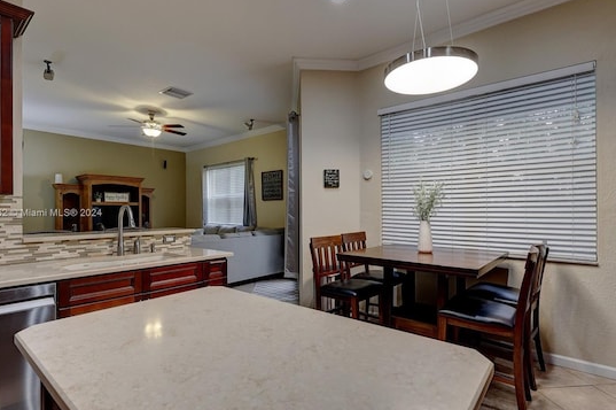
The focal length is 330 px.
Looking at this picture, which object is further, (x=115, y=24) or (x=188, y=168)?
(x=188, y=168)

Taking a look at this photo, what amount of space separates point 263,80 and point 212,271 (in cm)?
259

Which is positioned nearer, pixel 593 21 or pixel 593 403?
pixel 593 403

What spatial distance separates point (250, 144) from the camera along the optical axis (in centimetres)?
690

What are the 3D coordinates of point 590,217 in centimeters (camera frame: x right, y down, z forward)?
(210, 9, 234)

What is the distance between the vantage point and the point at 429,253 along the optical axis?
2.59 m

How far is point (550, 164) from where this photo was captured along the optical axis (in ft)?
8.24

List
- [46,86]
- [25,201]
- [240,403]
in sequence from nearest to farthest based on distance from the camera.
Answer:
[240,403], [46,86], [25,201]

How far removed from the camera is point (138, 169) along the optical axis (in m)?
7.63

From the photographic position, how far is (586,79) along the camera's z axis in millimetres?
2362

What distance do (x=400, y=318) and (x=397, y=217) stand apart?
1.30 meters

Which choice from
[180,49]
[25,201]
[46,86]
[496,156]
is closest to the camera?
[496,156]

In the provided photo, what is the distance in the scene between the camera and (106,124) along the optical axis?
20.6ft

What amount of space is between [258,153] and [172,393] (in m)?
6.27

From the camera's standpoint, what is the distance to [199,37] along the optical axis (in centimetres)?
321

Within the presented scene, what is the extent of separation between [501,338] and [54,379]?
120 inches

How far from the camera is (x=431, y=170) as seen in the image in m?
3.13

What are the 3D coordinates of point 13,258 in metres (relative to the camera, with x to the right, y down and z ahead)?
(-1.94, 0.36, 2.25)

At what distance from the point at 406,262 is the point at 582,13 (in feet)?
7.50

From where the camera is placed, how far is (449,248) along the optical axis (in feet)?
9.63

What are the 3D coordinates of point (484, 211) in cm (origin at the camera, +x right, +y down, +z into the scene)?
(156, 6, 282)

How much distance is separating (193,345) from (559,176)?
2827 mm

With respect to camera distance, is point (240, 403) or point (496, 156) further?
point (496, 156)
